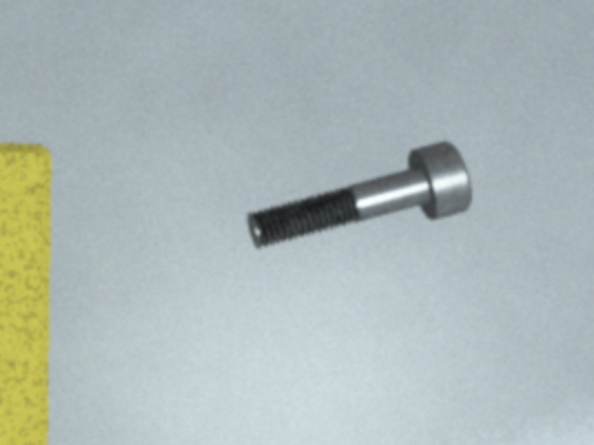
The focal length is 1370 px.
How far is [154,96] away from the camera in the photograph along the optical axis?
0.286 m

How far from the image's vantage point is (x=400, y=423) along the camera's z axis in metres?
0.292

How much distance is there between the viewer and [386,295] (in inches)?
11.52

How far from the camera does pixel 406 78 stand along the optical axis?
11.66 inches
